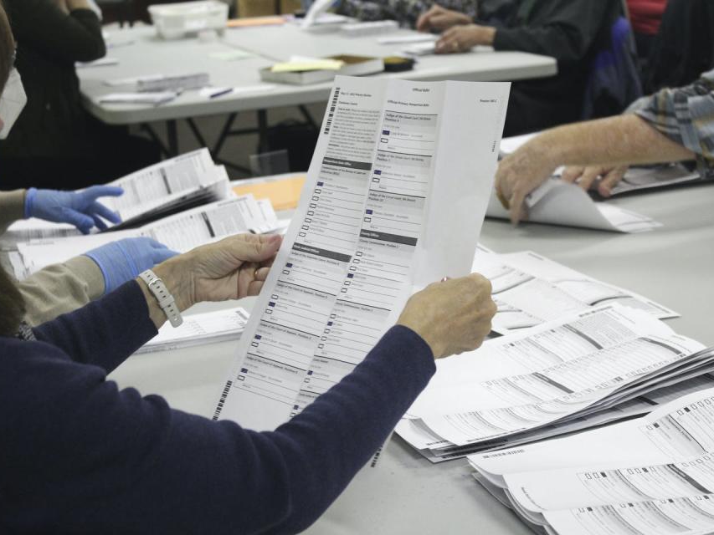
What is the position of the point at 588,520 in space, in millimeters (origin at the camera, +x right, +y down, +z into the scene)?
(220, 241, 833)

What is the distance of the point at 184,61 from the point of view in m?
3.57

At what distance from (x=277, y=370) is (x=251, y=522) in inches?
12.0

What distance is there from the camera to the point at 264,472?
2.42ft

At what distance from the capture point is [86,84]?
311 centimetres

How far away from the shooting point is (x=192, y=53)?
379cm

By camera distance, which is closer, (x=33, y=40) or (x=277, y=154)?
(x=277, y=154)

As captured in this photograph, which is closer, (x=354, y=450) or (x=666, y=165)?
(x=354, y=450)

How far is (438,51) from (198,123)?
286 cm

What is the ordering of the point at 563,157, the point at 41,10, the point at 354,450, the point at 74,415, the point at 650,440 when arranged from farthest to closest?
the point at 41,10
the point at 563,157
the point at 650,440
the point at 354,450
the point at 74,415

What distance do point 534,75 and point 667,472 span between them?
2517mm

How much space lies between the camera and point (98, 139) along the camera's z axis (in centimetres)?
314

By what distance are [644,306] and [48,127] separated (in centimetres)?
220

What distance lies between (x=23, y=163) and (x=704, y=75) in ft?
6.82

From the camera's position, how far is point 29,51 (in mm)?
2845

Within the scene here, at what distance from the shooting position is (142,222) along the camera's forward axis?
181 cm

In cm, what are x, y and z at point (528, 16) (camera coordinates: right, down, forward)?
(72, -106, 368)

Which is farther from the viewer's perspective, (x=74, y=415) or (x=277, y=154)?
(x=277, y=154)

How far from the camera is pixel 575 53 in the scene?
133 inches

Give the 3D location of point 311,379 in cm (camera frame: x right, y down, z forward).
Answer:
(-5, 13, 99)

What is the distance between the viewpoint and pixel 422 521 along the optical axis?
0.90 metres

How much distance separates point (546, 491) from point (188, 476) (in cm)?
38

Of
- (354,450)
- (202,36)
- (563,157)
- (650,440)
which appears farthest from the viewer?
(202,36)
